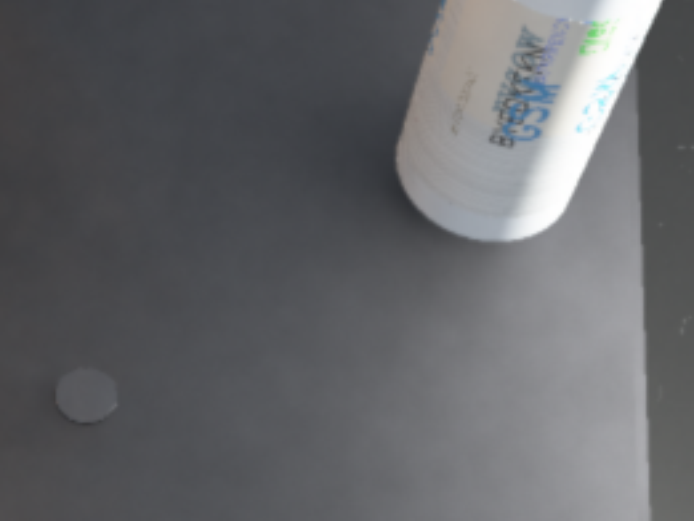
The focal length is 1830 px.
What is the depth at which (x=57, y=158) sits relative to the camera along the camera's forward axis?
2.139 ft

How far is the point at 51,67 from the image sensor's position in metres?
0.673

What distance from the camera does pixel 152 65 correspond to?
0.680 meters

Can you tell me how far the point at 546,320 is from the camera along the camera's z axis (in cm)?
64.7
